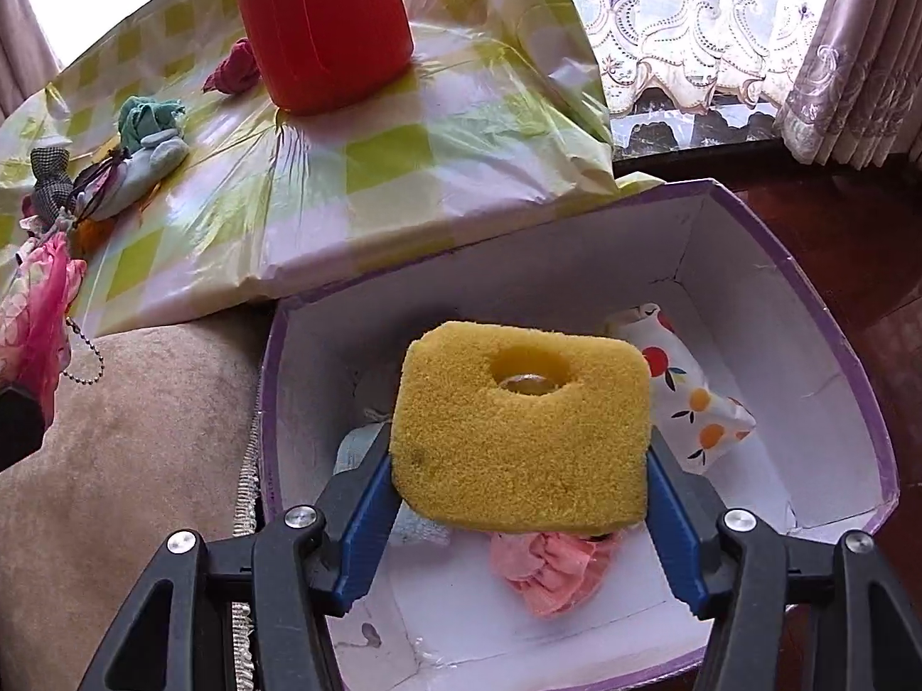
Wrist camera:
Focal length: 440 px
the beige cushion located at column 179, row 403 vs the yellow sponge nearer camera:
The yellow sponge
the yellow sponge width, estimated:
0.061m
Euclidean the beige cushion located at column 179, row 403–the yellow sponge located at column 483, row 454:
0.174m
